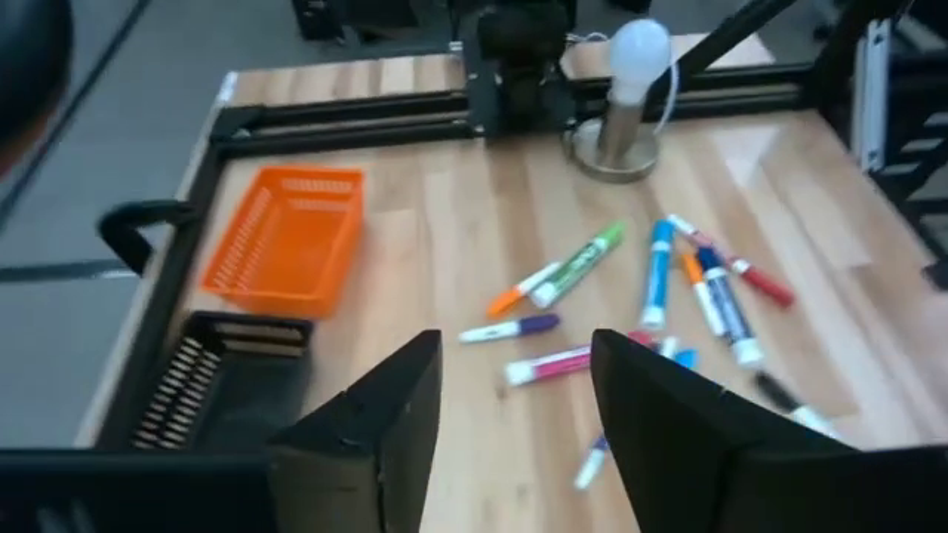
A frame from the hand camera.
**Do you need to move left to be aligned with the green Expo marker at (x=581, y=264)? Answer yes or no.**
No

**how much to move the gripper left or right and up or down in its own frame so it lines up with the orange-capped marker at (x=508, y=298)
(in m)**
The gripper should go 0.017 meters right and 0.116 meters down.

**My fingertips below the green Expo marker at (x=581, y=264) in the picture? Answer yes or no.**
Yes.

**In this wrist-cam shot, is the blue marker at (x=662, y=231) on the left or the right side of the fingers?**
The answer is right.

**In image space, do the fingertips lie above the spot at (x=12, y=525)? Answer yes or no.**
Yes.

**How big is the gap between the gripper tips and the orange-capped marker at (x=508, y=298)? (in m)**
0.326 meters away.

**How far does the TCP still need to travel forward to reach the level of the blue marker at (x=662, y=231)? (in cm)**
35.3 centimeters from the fingertips.

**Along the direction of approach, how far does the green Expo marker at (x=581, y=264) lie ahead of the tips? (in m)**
It's 0.324 meters.

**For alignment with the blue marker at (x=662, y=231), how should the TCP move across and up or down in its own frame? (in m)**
The sideways and vertical offset from the gripper's axis to the blue marker at (x=662, y=231) is 0.168 meters right and 0.067 meters down.

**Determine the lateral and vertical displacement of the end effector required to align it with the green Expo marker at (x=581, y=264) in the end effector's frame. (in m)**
To center the green Expo marker at (x=581, y=264) on the tool axis, the gripper moves 0.085 meters right and 0.091 meters down.

